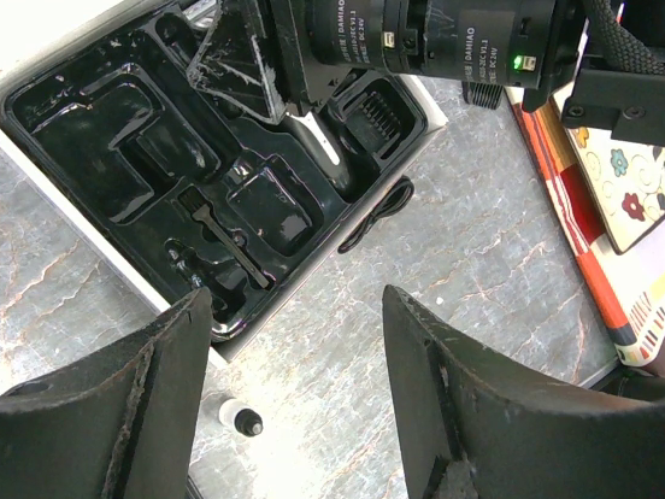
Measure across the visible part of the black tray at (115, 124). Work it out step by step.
True size: about 19.2 cm
Edges: (124, 27), (327, 237)
Size in the image = sqrt((327 - 124)^2 + (237 - 27)^2) = 292 px
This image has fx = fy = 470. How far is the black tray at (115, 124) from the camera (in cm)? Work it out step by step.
Distance = focal length * true size / size in the image = 470 * 19.2 / 292 = 30.9 cm
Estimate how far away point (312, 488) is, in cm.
36.5
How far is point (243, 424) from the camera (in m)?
0.31
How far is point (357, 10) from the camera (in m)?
0.20
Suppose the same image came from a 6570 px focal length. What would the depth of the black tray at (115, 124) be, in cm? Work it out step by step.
Distance = focal length * true size / size in the image = 6570 * 19.2 / 292 = 432.0 cm
